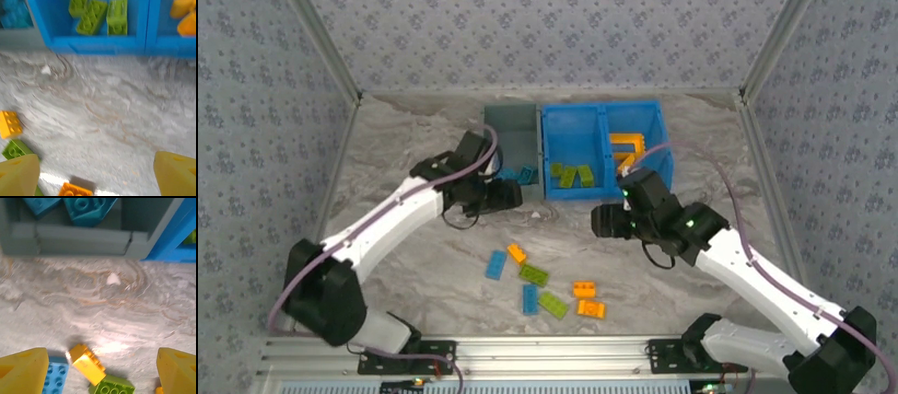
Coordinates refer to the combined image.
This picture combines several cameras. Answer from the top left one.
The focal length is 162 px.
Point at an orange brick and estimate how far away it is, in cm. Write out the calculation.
Position in the image: (73, 192)
Edges: (60, 190), (88, 190)
Apparent span = 88 - 60 = 28 px
Real span: about 4.3 cm
Depth = focal length * real span / apparent span = 162 * 4.3 / 28 = 24.9 cm
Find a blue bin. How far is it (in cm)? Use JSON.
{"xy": [102, 43], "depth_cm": 23.0}
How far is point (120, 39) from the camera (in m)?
0.222
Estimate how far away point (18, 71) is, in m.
0.329
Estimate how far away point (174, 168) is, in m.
0.071
